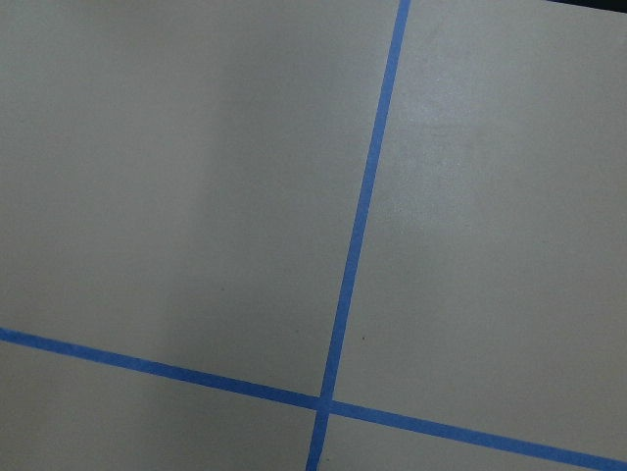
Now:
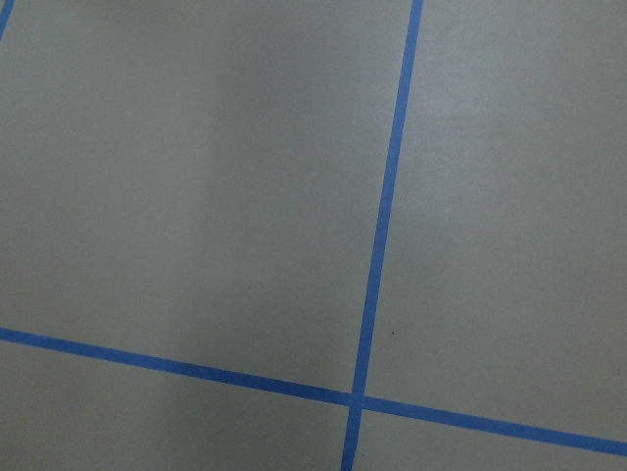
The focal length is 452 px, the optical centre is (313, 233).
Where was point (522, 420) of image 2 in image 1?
[488, 429]
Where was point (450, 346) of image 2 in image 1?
[420, 354]
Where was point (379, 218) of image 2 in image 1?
[355, 223]
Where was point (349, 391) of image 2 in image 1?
[317, 395]
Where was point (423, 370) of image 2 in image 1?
[392, 376]
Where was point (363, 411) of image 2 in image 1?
[330, 416]
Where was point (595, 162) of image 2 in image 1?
[572, 174]
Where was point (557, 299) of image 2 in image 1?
[529, 310]
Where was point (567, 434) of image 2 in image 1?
[533, 444]
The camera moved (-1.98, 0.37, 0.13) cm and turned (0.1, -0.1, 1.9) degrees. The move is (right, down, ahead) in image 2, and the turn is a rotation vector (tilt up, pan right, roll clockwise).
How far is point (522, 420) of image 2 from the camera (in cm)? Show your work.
Match in image 1: (488, 429)
Lens distortion: small
With the camera's turn undone = (488, 429) rotated by (-0.1, 0.1, -1.9) degrees = (495, 424)
Disparity in x = 495 - 522 = -27 px
Pixels from centre = 495 - 313 = 182 px
Depth = (focal length * move right - pixels from centre * move ahead) / disparity = (452 * (-1.98) - 182 * 0.13) / (-27) = (-894.96 - 23.66) / (-27) = -918.62 / (-27) = 34.0 cm
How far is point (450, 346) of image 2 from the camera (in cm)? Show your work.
Match in image 1: (420, 354)
Lens distortion: small
With the camera's turn undone = (420, 354) rotated by (-0.1, 0.1, -1.9) degrees = (425, 351)
Disparity in x = 425 - 450 = -25 px
Pixels from centre = 425 - 313 = 112 px
Depth = (focal length * move right - pixels from centre * move ahead) / disparity = (452 * (-1.98) - 112 * 0.13) / (-25) = (-894.96 - 14.56) / (-25) = -909.52 / (-25) = 36.4 cm
